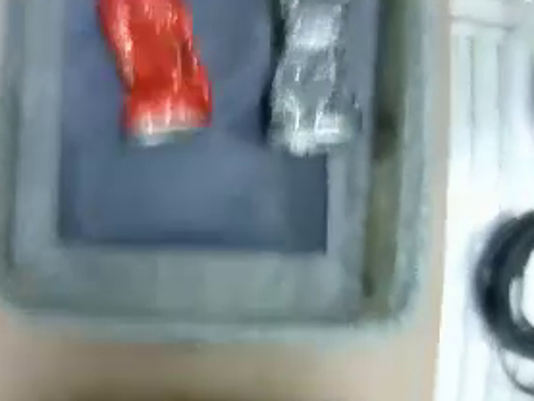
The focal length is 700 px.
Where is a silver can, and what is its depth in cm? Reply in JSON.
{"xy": [313, 39], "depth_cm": 36.5}
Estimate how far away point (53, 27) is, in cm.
37.6
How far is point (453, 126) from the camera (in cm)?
57.8
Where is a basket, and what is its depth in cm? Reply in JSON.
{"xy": [205, 292], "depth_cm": 40.0}
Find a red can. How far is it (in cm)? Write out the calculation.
Position in the image: (147, 27)
Edges: (104, 38), (191, 18)
Size in pixels = sqrt((191 - 104)**2 + (38 - 18)**2) = 89 px
True size ~ 4.8 cm
Distance = focal length * true size / size in pixels = 700 * 4.8 / 89 = 37.8 cm
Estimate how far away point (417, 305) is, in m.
0.349
